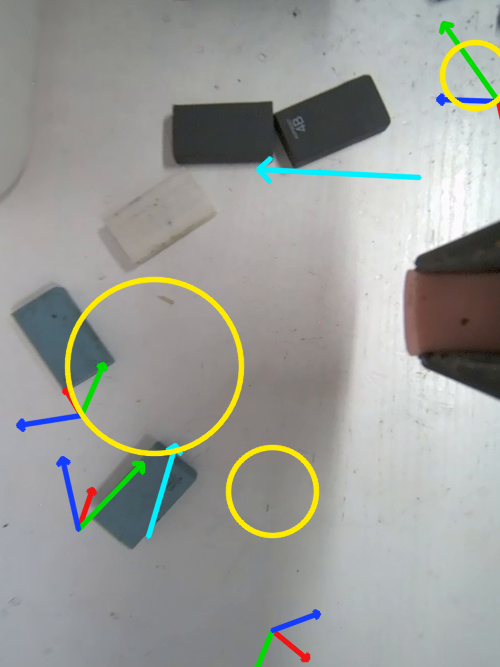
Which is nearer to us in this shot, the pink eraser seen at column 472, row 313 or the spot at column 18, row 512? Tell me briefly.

It's the pink eraser seen at column 472, row 313.

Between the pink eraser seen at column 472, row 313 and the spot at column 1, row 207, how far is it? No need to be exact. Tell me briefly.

Around 0.19 m.

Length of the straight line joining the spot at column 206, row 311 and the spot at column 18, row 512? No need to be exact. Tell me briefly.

Best guess: 0.13 m.

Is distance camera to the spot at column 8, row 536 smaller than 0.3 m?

yes

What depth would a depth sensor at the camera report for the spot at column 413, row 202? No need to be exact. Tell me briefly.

That's 0.16 m.

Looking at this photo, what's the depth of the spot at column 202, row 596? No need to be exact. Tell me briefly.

0.18 m.

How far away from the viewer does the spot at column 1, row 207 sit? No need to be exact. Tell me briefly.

Maybe 0.17 m.

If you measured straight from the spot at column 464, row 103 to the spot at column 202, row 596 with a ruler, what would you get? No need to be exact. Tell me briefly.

Around 0.27 m.

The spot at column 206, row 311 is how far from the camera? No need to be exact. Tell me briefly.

It's 0.17 m away.

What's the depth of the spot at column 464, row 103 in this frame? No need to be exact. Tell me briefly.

Around 0.16 m.

